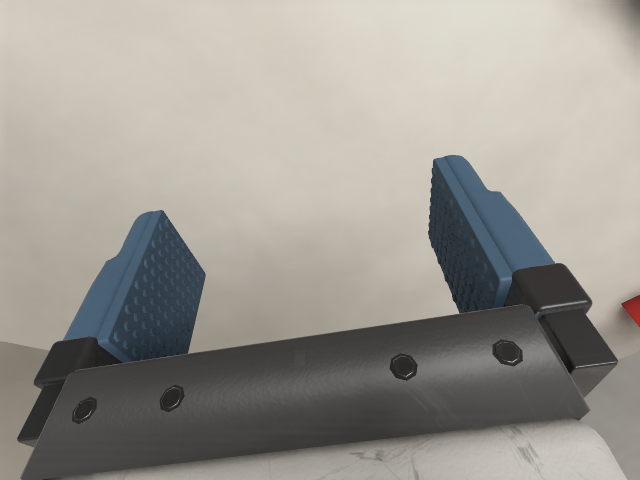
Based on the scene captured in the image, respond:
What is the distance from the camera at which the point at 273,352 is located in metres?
0.067

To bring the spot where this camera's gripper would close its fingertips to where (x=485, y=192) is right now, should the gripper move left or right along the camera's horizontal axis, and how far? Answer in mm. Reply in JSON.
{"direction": "right", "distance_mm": 53}

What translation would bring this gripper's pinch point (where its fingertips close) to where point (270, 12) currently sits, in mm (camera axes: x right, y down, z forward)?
(-38, -194, 169)

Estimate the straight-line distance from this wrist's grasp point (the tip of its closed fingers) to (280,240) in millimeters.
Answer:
371

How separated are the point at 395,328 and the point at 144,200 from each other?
444 millimetres

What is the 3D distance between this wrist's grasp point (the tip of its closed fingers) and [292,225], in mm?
350

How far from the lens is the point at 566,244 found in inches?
21.30

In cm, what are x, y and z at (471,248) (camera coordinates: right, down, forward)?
(4.1, 0.2, 9.2)

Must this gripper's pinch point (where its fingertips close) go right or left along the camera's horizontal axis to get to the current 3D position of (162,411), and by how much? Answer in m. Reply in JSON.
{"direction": "left", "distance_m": 0.023}

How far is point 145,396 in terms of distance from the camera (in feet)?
0.214

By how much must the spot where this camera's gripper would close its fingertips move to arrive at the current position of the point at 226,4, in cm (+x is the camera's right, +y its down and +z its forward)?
(-7.5, -19.7, 16.3)

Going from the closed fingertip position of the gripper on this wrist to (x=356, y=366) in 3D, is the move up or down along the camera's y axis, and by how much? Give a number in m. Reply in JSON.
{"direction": "down", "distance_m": 0.029}

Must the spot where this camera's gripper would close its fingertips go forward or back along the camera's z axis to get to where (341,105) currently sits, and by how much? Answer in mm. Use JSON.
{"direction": "forward", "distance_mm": 231}

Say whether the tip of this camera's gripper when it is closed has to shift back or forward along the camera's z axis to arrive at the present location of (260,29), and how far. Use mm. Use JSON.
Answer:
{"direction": "forward", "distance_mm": 178}

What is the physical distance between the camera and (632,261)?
0.582 meters

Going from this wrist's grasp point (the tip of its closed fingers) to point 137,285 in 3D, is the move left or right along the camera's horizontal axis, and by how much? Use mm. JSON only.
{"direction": "left", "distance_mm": 47}

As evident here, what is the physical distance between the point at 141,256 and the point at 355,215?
1.258ft

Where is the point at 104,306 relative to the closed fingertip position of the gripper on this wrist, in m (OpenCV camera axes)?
(-0.052, 0.024, -0.039)

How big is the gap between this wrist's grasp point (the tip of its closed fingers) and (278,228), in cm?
35.5

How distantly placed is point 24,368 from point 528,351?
1.219 metres
